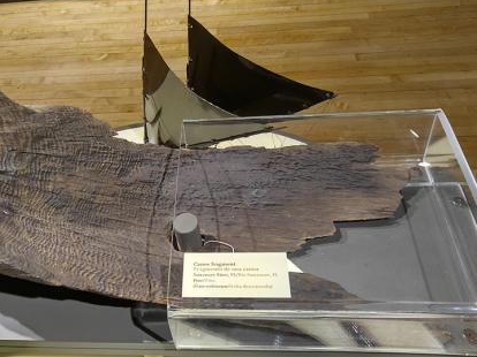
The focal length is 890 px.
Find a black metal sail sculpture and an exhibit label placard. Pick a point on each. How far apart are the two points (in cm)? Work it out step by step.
Black metal sail sculpture: at (214, 90), depth ~ 148.5 cm
Exhibit label placard: at (236, 275), depth ~ 109.3 cm
Difference across the image ~ 25.7 cm
Depth difference = 148.5 - 109.3 = 39.2 cm
Total distance = sqrt(difference across the image**2 + depth difference**2) = sqrt(25.7**2 + 39.2**2) = 46.9 cm
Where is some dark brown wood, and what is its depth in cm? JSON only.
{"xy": [92, 188], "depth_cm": 123.0}
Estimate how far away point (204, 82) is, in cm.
148.9
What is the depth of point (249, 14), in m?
1.927
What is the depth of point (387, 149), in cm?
127.1
